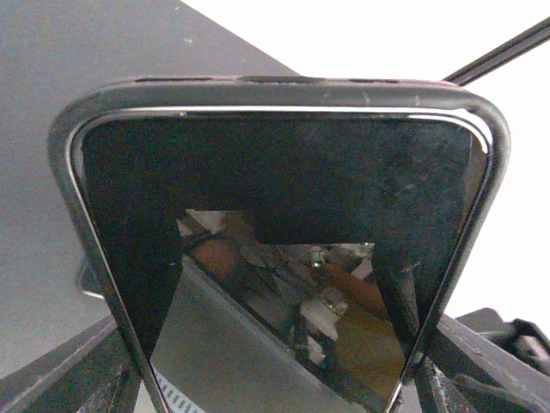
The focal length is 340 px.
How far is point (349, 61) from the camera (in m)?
0.676
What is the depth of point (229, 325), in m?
0.082
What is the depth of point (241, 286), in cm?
7.6
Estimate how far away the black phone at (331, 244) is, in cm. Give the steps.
Actual size ≈ 7.6 cm
Opposite edges: (84, 244), (472, 244)
Apparent size = 472 - 84 = 388 px
Distance from the camera = focal length · actual size / apparent size = 340 · 7.6 / 388 = 6.7 cm
